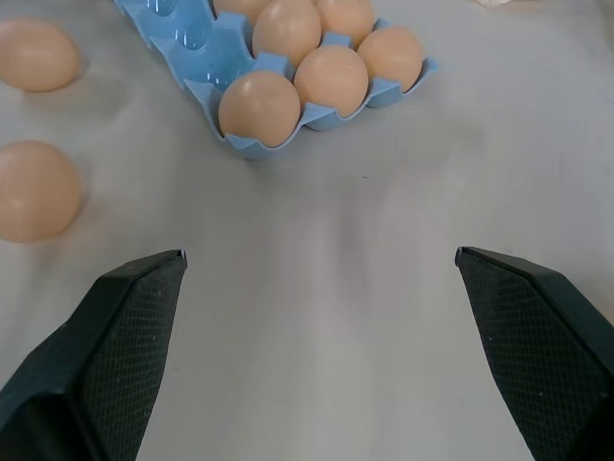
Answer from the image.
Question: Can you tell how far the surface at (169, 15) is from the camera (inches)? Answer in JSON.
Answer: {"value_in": 10.5}

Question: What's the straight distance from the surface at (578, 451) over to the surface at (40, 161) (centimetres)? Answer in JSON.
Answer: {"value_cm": 20.6}

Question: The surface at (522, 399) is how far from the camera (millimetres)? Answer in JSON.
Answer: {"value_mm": 74}

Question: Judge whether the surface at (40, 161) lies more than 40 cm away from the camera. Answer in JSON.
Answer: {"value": false}

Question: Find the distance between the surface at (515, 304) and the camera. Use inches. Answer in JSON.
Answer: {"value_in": 3.0}

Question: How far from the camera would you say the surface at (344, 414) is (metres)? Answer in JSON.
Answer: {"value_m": 0.151}

